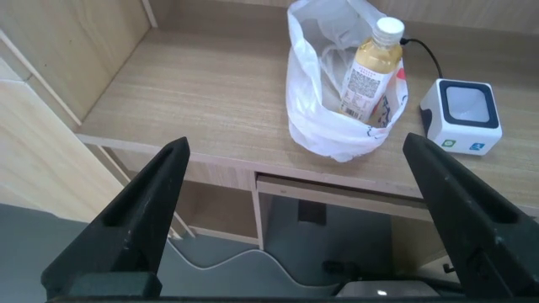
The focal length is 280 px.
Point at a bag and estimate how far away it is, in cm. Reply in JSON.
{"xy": [330, 23], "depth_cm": 56.5}
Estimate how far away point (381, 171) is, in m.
0.442
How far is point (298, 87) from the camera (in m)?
0.423
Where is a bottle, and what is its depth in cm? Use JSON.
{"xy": [379, 54], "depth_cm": 38.1}
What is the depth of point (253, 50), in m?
0.597
